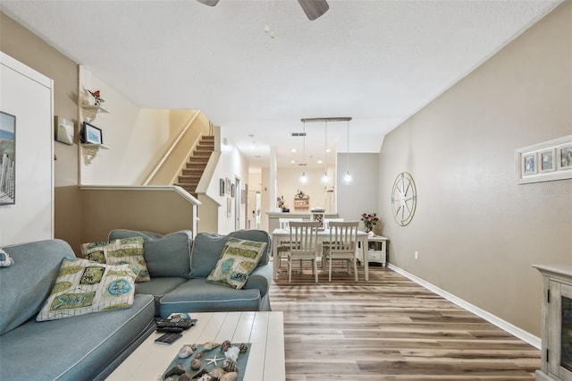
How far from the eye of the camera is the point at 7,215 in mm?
2445

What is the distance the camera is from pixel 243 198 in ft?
32.7

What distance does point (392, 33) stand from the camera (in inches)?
103

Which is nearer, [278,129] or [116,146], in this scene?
[116,146]

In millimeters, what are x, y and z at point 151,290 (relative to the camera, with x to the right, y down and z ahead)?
(-1216, 901, 2566)

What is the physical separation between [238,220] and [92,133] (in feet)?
18.0

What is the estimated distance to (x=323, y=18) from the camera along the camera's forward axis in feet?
7.99

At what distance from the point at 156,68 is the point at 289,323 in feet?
10.7

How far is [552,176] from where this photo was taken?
2.30 metres

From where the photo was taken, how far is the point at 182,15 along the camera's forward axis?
2422 mm

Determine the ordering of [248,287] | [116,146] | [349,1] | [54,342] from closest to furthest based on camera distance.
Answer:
[54,342], [349,1], [248,287], [116,146]

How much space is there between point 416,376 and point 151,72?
4092mm

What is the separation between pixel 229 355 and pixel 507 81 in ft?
11.3

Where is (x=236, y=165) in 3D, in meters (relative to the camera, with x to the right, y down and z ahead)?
(-1.42, -0.70, 8.10)

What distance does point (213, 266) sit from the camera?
9.71 feet

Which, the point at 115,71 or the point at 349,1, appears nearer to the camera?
the point at 349,1

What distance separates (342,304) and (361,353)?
3.89ft

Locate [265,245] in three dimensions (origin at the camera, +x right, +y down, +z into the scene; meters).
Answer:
(-0.21, 0.58, 2.98)

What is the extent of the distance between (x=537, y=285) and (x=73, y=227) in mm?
4860

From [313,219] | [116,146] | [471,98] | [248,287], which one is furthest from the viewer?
[313,219]

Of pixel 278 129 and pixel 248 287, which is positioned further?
pixel 278 129

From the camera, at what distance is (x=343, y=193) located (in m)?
6.89

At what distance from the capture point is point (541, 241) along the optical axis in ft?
7.97
